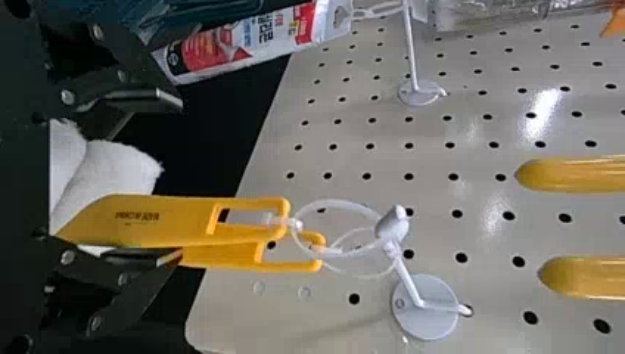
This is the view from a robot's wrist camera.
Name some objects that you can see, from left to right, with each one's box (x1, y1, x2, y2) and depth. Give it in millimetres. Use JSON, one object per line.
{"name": "white cloth", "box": [49, 119, 87, 214], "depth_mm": 151}
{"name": "white cloth", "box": [50, 140, 162, 235], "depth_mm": 171}
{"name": "red and white package", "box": [152, 0, 352, 84], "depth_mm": 253}
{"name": "yellow handle", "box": [180, 230, 326, 273], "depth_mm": 135}
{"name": "white metal hook", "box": [374, 205, 472, 317], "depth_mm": 92}

